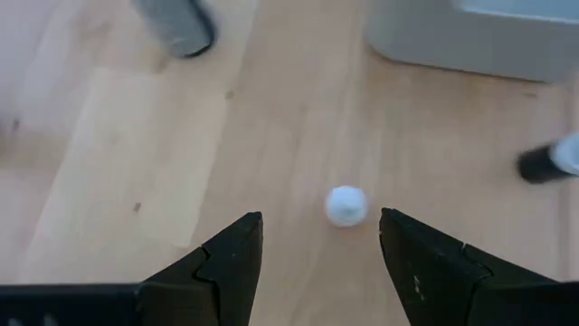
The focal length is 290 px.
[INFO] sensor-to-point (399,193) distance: 159 millimetres
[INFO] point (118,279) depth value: 158 millimetres
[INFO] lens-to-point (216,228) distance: 161 millimetres
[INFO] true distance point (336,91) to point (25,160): 194 millimetres
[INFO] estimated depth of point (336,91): 175 millimetres
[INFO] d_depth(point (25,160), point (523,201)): 24 millimetres
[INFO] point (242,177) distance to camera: 167 millimetres
